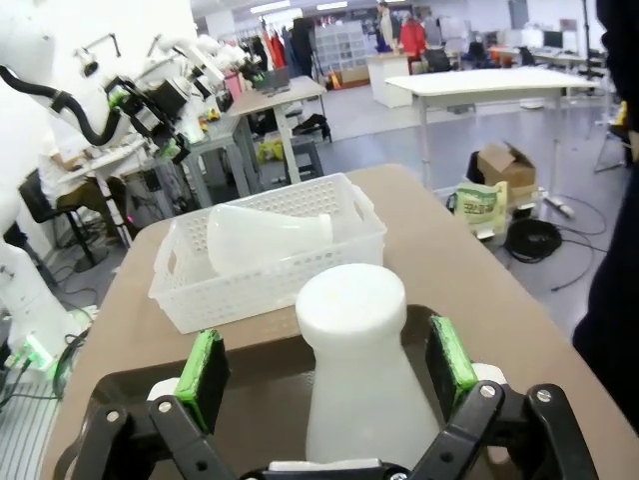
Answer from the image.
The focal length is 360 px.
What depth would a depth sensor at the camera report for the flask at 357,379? 0.173 metres.
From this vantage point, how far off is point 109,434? 0.076 metres.
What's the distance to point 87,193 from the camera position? 2.229 metres.
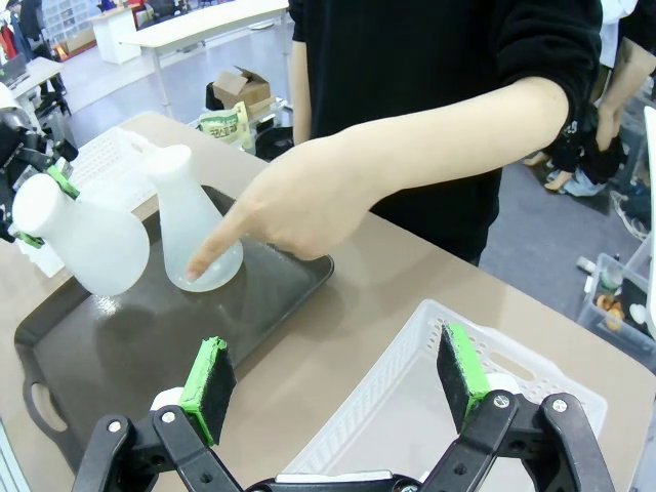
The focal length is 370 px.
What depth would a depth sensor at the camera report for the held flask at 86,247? 0.291 metres.
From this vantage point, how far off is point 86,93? 3.452 metres.
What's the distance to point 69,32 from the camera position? 4.493 metres.
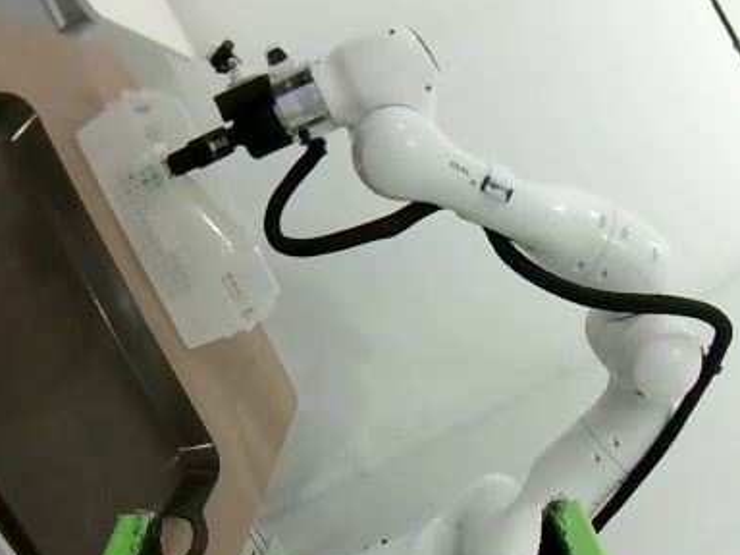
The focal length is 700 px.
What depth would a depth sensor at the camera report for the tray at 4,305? 0.442 metres.
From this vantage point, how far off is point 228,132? 0.749 metres.
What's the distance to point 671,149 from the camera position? 1.476 metres.
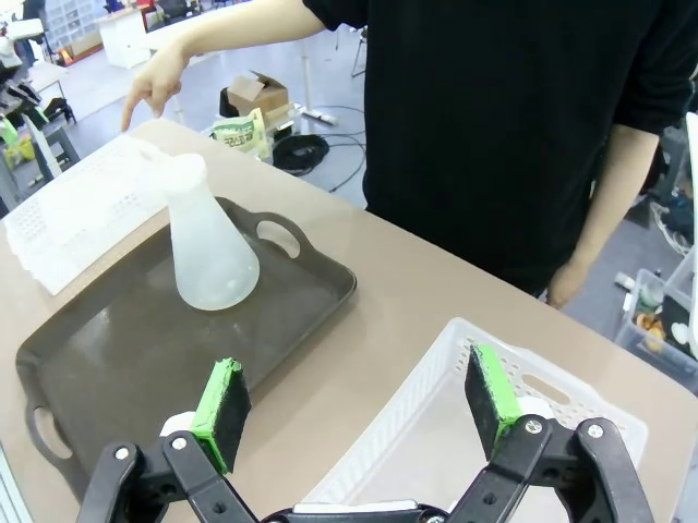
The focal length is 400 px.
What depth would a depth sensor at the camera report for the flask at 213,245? 0.404 metres.
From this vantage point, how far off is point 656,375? 0.358 metres.
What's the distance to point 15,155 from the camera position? 2.511 metres.
